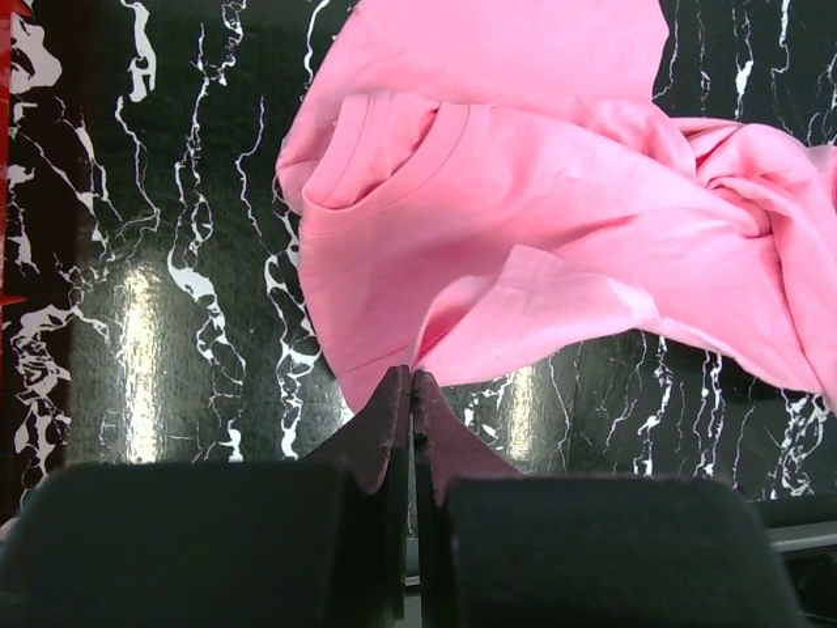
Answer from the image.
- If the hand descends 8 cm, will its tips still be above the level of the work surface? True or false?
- True
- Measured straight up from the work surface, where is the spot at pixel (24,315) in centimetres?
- Its height is 0.0 cm.
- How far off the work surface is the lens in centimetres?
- The camera is at 32.7 cm.
